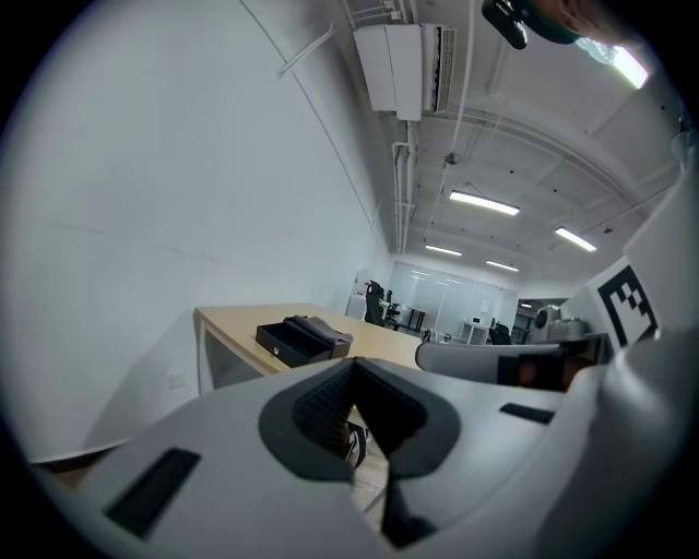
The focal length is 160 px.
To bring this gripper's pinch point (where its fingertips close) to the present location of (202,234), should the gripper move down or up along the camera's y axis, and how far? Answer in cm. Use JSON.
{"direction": "up", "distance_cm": 23.6}

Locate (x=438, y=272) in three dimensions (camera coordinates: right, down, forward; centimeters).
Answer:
(237.0, -18.9, 412.6)

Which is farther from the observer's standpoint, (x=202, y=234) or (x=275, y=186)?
(x=275, y=186)

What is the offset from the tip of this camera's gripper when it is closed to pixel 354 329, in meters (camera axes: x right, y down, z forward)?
(0.015, 0.238, 0.827)

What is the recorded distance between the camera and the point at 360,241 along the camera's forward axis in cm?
235.1

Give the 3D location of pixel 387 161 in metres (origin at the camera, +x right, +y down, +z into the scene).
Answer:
(0.606, -1.957, 2.343)

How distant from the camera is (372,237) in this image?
2.849 m

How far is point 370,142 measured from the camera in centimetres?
187.1

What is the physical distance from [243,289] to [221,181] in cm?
52.7

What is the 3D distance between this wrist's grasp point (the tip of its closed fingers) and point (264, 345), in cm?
47.1

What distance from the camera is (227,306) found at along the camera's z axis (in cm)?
69.7

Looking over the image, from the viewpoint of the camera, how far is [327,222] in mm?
1411

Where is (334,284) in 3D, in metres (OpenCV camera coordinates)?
(-0.178, 0.057, 1.858)

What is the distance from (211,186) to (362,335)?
3.243 feet

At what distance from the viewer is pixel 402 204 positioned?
2.601 meters

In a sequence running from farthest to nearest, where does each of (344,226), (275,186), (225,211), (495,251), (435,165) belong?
1. (495,251)
2. (435,165)
3. (344,226)
4. (275,186)
5. (225,211)

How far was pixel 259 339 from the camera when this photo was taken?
473mm

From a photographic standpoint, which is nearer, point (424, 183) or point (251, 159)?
point (251, 159)

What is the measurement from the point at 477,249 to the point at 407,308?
8.609 ft

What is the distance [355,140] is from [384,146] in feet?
2.986

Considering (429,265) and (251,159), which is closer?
(251,159)

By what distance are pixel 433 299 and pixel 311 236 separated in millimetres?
3873

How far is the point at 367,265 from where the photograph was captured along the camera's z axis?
2.913 m

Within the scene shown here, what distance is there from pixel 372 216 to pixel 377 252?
3.076 feet

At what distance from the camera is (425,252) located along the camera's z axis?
4.258m

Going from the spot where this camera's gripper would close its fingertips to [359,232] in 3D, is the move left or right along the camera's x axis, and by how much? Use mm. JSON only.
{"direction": "right", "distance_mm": 122}

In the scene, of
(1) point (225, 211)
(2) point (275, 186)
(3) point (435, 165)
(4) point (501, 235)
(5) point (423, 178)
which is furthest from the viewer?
(4) point (501, 235)
